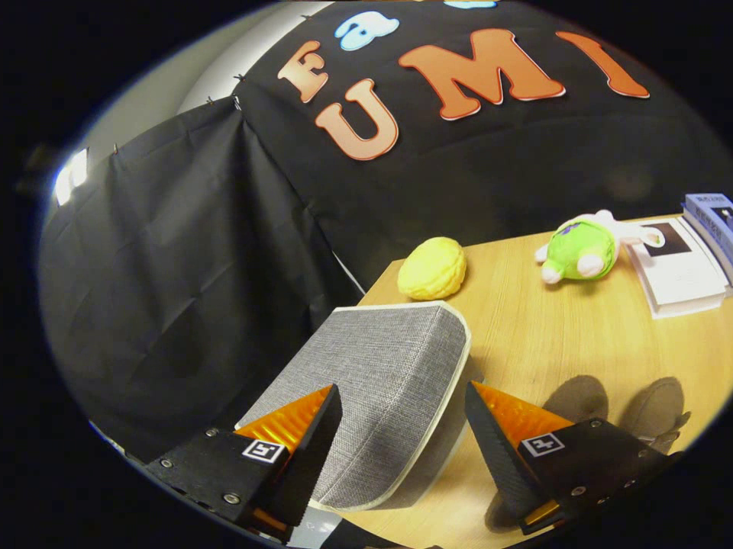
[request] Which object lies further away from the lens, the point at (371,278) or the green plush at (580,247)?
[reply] The point at (371,278)
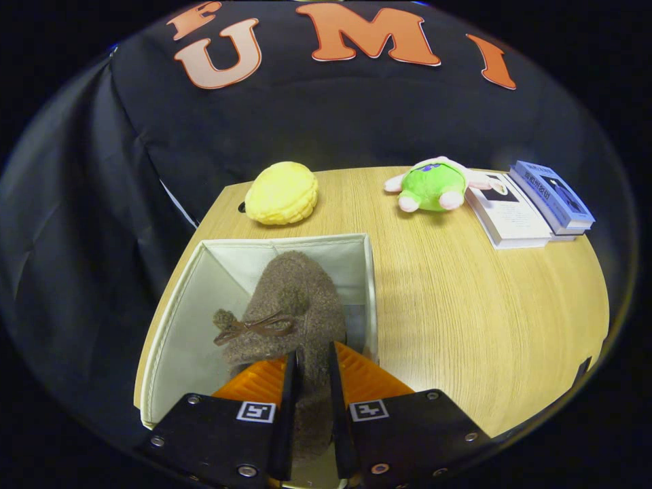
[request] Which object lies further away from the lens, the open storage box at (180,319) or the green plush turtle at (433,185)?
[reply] The green plush turtle
